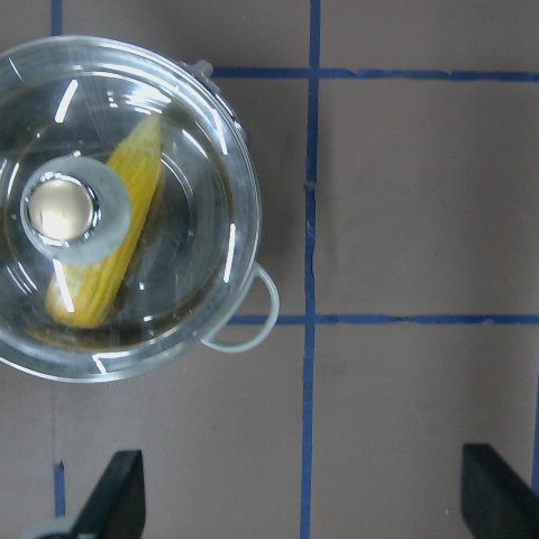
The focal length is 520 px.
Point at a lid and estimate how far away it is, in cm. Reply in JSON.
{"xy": [84, 193], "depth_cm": 30.8}
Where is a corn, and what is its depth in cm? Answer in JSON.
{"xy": [82, 294], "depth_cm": 41.1}
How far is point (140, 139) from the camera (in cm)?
41.3
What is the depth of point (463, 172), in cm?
50.2
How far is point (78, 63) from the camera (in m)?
0.374
